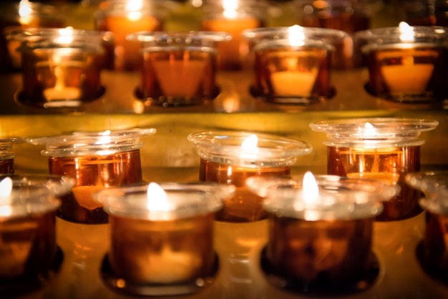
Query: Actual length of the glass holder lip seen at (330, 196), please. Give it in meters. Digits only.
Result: 0.075
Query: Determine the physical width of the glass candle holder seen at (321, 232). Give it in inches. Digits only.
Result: 2.9
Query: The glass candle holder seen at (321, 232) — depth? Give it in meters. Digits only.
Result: 0.336
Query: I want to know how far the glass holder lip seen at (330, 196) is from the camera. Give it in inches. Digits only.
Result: 14.1
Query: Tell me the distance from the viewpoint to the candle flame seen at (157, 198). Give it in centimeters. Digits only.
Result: 35.1
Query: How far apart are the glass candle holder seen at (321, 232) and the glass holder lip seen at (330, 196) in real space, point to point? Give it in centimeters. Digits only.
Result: 2.8
